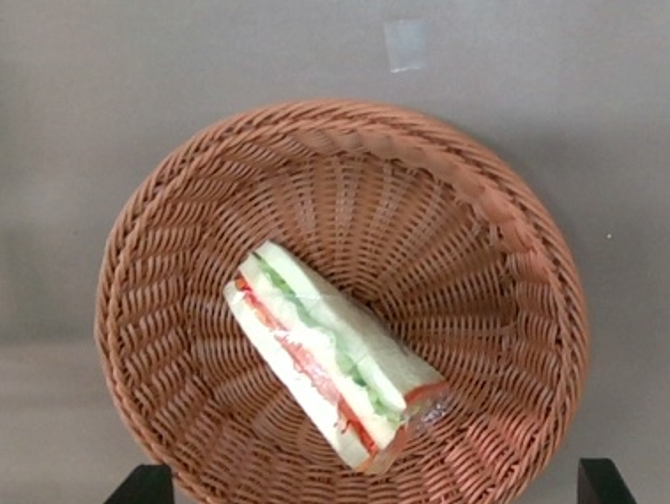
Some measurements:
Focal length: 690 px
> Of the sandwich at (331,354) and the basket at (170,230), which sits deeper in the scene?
It's the basket.
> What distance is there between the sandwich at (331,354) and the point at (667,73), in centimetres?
My estimate is 26.0 centimetres.
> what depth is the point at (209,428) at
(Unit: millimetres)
I'd estimate 481 millimetres.
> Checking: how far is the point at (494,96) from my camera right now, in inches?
That's 16.2 inches.
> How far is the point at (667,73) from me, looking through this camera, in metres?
Depth: 0.390 metres.
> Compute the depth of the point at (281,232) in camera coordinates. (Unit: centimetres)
Roughly 44.1 centimetres.
